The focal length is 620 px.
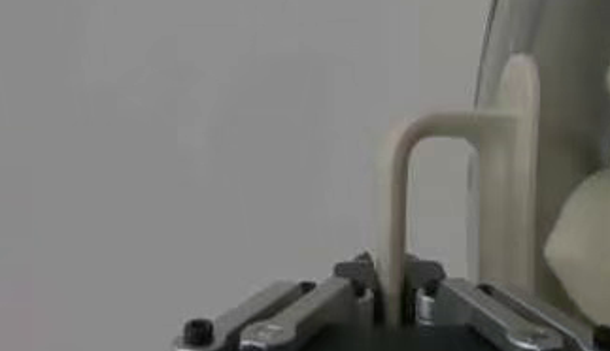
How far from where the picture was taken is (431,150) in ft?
1.788

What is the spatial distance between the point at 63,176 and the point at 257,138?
0.169 meters

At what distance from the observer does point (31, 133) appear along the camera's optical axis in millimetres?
555

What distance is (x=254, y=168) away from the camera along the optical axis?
1.798 feet

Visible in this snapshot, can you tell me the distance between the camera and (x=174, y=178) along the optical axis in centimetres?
55.1

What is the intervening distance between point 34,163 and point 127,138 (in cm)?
8.1

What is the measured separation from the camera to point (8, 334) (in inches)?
22.10

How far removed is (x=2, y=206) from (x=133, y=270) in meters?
0.125

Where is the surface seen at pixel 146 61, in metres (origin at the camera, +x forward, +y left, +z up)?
(0.550, 0.138, 0.100)

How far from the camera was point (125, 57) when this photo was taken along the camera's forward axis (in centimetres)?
55.0

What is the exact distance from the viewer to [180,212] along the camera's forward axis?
1.810ft

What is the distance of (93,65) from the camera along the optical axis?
1.807 ft

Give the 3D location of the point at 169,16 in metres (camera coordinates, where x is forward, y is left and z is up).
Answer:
(0.548, 0.119, 0.141)

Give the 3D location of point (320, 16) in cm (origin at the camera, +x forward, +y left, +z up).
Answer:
(54.0, -1.4, 14.1)

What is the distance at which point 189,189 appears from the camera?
0.551m

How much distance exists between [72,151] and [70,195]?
3.7cm

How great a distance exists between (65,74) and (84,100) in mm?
28

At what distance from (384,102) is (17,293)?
35.2cm
